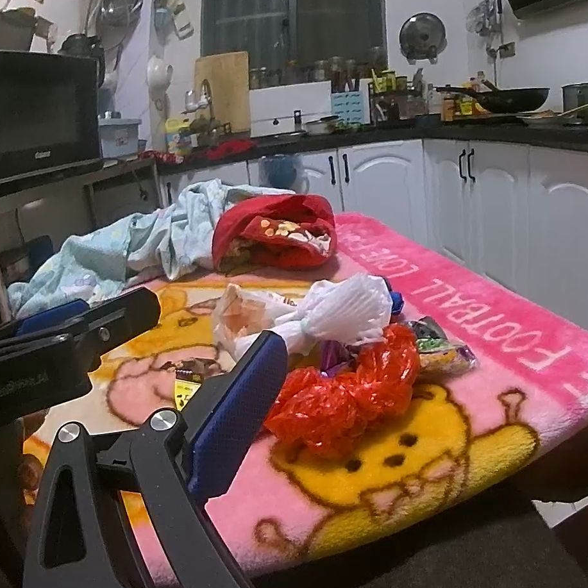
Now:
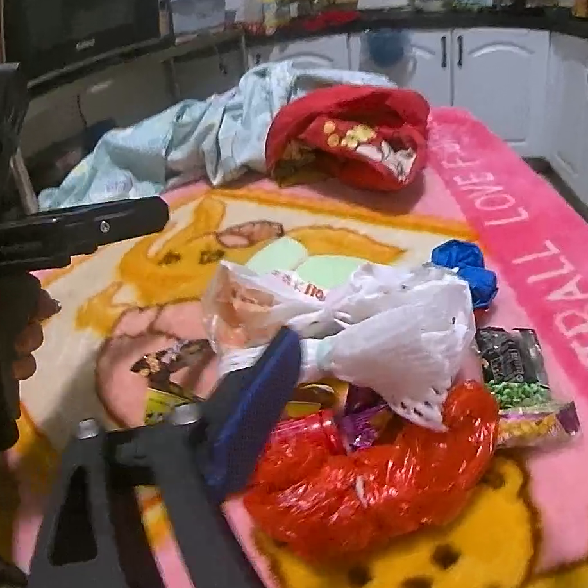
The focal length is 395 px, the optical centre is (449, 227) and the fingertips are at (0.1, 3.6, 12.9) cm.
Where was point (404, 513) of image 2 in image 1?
[374, 401]
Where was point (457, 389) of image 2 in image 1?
[388, 327]
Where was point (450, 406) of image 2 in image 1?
[387, 333]
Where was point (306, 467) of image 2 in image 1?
[306, 382]
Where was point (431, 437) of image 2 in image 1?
[379, 349]
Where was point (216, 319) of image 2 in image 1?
[223, 327]
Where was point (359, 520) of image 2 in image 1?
[345, 405]
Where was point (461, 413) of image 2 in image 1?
[395, 334]
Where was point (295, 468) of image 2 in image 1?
[300, 383]
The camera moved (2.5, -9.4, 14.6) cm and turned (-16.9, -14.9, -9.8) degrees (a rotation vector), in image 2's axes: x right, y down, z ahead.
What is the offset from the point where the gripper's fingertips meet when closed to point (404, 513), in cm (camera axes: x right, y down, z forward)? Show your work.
In image 1: (374, 401)
Lens distortion: too large to triangulate
Depth ≈ 14.6 cm
Right of the camera ≈ -2.0 cm
Down from the camera ≈ 13.2 cm
From the fingertips = (right, down, depth) - fingertips = (-2.0, 13.2, 14.6) - (0.1, 3.6, 12.9) = (-2.1, 9.6, 1.7) cm
Between the fingers? no
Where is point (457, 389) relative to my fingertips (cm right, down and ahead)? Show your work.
In image 1: (388, 327)
Lens distortion: small
Corrected for the turn = (388, 327) rotated by (16.9, 14.9, 9.8) degrees = (486, 205)
Parallax in y = 205 - 389 = -184 px
Pixels from centre = 205 - 227 = -22 px
Depth = (focal length × move down - pixels from centre × move ahead) / parallax = (395 × (-9.4) - (-22) × 14.6) / (-184) = (-3713 - (-321.2)) / (-184) = -3391.8 / (-184) = 18.4 cm
Right of the camera ≈ 0.4 cm
Down from the camera ≈ 8.0 cm
From the fingertips = (right, down, depth) - fingertips = (0.4, 8.0, 18.4) - (0.1, 3.6, 12.9) = (0.3, 4.4, 5.5) cm
Between the fingers? no
